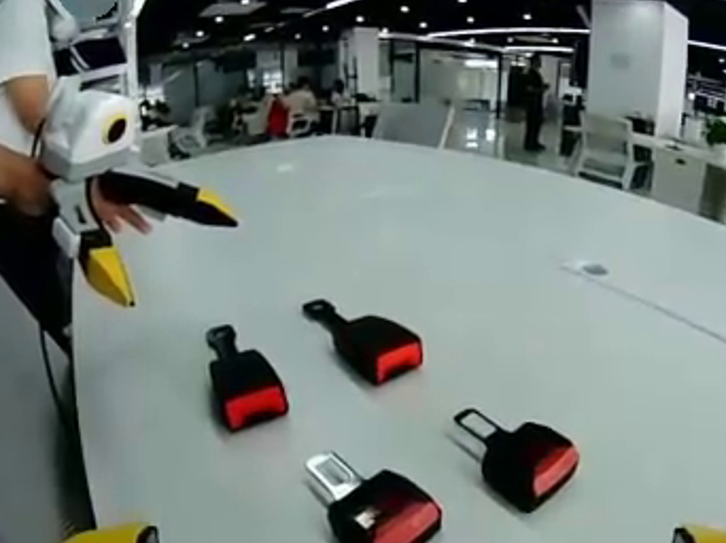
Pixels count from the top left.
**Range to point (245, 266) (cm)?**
62.4

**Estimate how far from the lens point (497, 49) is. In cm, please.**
597.0

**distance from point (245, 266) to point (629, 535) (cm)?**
55.8

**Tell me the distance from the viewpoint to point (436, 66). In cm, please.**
594.5

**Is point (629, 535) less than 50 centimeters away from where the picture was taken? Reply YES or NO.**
YES.

